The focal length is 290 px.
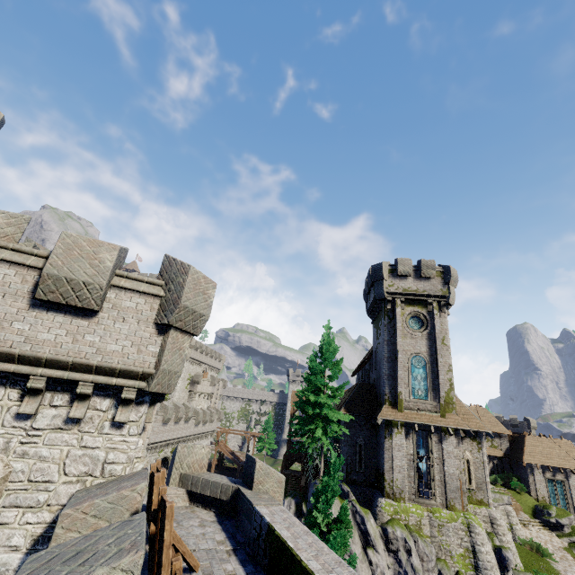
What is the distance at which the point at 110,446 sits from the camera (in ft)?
23.8

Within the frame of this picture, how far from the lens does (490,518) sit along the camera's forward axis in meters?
22.8

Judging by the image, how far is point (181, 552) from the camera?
627 centimetres

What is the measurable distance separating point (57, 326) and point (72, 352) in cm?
76

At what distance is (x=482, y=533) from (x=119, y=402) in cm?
2609

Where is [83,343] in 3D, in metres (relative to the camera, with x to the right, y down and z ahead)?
(-5.16, 1.42, 7.26)

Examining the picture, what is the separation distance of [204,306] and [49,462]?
16.7ft

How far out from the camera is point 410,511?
2122 cm

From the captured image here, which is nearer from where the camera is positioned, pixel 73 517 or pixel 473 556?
pixel 73 517

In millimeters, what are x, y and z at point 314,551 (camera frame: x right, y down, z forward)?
(597, 5940, 6477)

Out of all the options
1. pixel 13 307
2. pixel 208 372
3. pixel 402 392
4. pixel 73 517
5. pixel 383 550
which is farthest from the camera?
pixel 208 372

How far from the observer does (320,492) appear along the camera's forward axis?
13.4 meters

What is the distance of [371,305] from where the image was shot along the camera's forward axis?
1236 inches

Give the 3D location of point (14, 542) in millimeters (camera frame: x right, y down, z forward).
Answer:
(-5817, 5433, 6133)

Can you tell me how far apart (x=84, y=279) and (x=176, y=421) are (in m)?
34.7

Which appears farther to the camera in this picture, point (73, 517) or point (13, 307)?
point (13, 307)

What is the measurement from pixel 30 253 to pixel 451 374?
94.1 ft

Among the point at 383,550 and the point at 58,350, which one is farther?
the point at 383,550

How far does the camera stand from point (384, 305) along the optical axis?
1108 inches

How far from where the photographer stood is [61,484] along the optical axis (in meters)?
6.69

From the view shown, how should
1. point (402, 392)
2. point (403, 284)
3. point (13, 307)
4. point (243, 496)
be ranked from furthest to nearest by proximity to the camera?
point (403, 284), point (402, 392), point (243, 496), point (13, 307)

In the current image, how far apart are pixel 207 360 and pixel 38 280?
198ft

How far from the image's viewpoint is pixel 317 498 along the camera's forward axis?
13.9m
